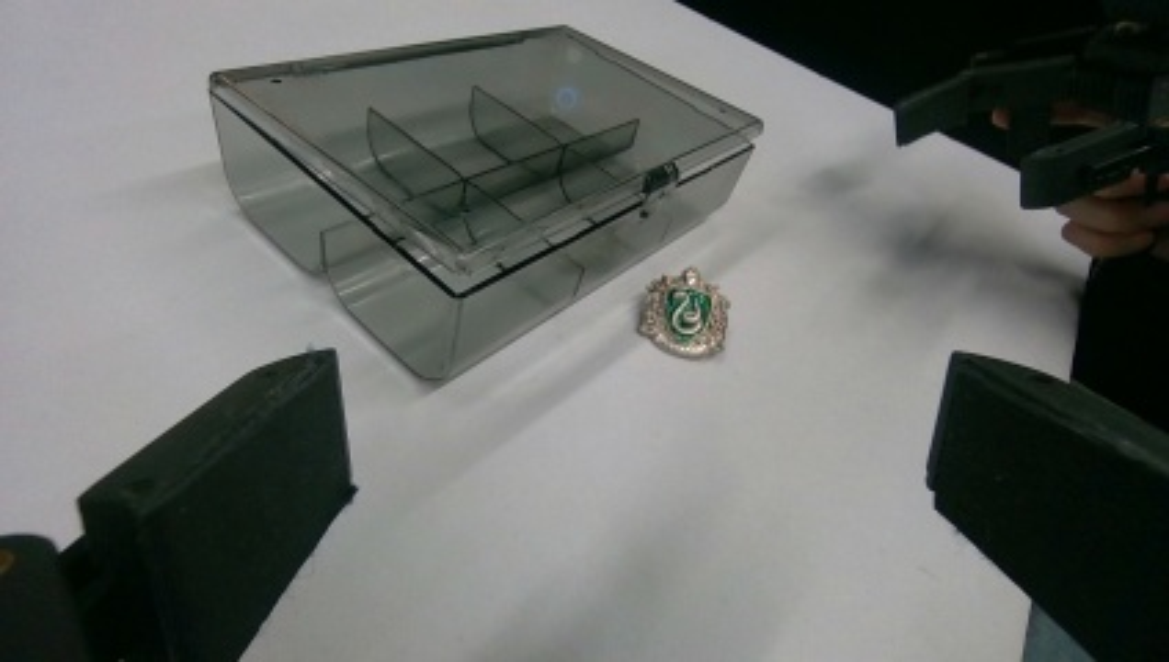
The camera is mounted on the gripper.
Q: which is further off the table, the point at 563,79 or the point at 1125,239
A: The point at 1125,239.
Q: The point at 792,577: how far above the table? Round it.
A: ~0 cm.
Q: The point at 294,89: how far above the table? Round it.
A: ~4 cm.
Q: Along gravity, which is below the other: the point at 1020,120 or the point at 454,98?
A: The point at 454,98.
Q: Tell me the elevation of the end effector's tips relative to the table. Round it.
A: ~8 cm.
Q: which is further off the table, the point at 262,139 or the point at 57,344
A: The point at 262,139.
